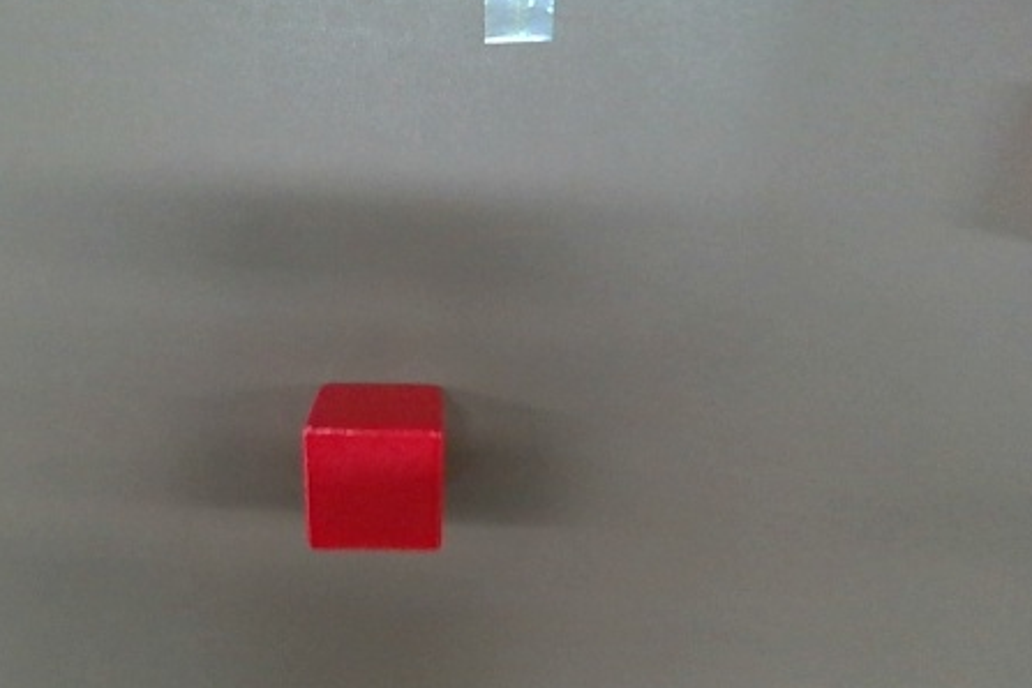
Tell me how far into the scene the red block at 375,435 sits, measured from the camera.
roughly 0.311 m
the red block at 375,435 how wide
roughly 0.048 m
